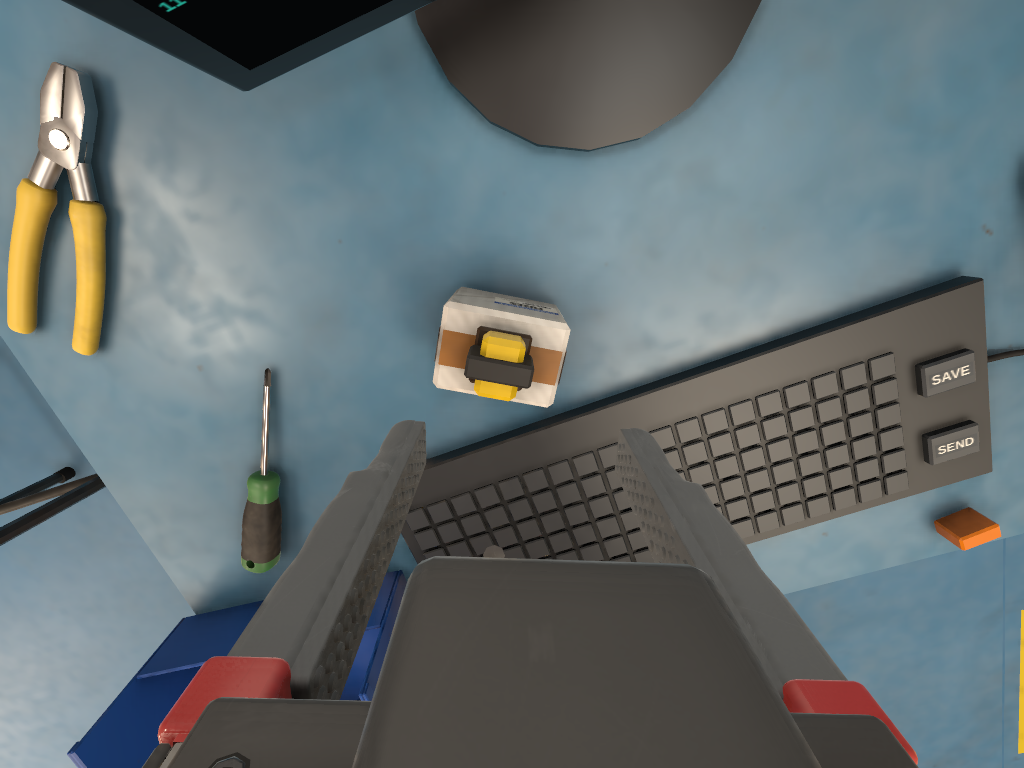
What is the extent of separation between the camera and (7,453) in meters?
1.117

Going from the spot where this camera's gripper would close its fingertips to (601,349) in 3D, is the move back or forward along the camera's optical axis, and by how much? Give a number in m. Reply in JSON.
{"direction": "forward", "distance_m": 0.161}

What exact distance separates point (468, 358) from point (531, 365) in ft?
0.103

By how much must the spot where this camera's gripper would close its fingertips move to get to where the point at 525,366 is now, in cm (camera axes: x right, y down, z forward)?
(0.3, -3.1, 6.4)

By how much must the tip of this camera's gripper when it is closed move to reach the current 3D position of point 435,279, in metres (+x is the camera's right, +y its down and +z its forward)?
(-0.055, -0.092, 0.145)

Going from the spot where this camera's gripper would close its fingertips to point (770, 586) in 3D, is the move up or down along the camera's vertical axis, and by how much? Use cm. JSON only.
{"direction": "down", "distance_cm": 1.7}

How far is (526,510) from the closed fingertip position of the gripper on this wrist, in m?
0.195

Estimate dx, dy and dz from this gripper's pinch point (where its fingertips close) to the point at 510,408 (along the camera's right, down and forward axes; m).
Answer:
(-0.005, -0.004, 0.175)

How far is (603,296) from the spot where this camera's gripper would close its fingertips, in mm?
180

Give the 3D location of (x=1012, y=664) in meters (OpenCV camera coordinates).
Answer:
(1.439, 0.806, 1.342)

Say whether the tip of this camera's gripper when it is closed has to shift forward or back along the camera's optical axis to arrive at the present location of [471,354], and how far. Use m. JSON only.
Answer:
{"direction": "forward", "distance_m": 0.063}

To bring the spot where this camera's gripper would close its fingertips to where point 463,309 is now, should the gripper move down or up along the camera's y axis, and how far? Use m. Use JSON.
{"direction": "up", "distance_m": 0.062}

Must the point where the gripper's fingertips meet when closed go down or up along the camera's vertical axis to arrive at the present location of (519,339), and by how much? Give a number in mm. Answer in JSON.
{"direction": "up", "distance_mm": 45}

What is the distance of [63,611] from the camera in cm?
127.1

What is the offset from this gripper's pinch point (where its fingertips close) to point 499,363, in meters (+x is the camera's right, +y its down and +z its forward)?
(-0.010, -0.032, 0.062)

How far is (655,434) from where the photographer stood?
12.92 inches

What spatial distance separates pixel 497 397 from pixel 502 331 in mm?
36

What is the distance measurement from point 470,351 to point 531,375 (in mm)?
34

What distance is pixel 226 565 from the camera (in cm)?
38.6

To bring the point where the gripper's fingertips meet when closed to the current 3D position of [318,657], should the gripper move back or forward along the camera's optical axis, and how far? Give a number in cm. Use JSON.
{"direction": "back", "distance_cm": 9.4}
